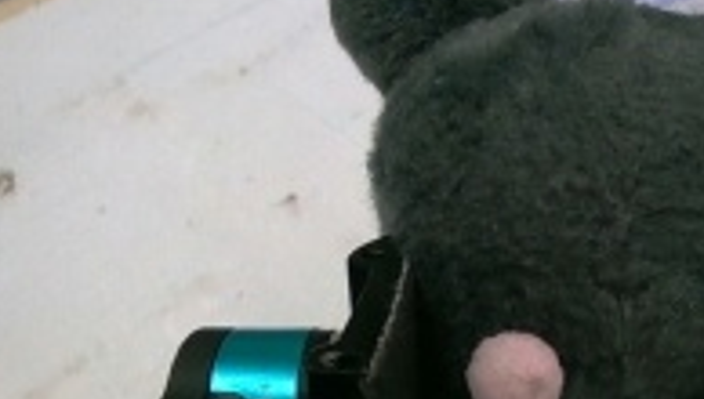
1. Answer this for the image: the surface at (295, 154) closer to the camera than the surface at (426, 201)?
no
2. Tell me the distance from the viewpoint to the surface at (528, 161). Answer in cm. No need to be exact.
Looks like 8 centimetres.
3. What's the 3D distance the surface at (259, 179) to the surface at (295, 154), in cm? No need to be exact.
I get 2 centimetres.
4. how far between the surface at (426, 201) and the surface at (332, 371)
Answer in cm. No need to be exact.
That's roughly 2 centimetres.
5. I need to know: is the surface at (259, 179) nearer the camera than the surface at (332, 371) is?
no
